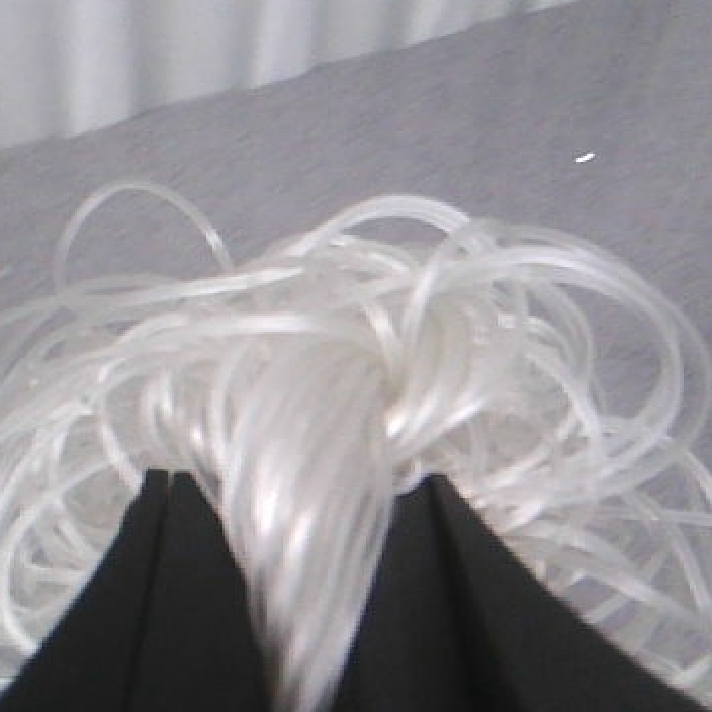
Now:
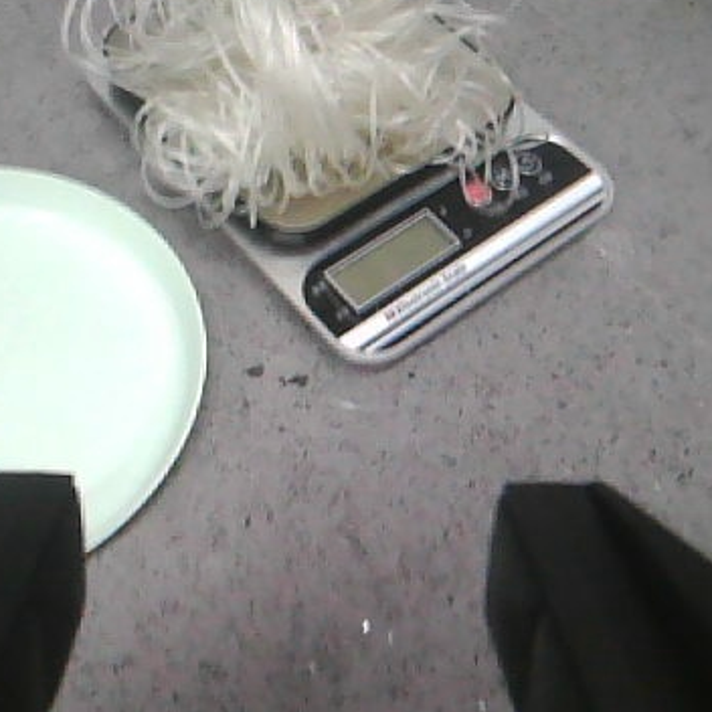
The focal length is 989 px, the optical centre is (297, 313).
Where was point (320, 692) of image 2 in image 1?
out of view
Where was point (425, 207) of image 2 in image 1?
out of view
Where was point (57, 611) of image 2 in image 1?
on the gripper
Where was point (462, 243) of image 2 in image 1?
out of view
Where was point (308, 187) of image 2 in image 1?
out of view
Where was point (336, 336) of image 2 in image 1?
out of view
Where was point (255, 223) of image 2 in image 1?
out of view
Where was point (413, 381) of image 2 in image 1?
out of view
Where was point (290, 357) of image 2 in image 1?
out of view
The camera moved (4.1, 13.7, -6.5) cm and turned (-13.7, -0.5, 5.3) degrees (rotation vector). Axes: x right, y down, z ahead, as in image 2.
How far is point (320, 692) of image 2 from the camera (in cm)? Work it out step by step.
In image 1: out of view, so can't triangulate
Estimated depth ≈ 32.0 cm
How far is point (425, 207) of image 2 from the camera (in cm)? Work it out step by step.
In image 1: out of view, so can't triangulate
Estimated depth ≈ 40.4 cm
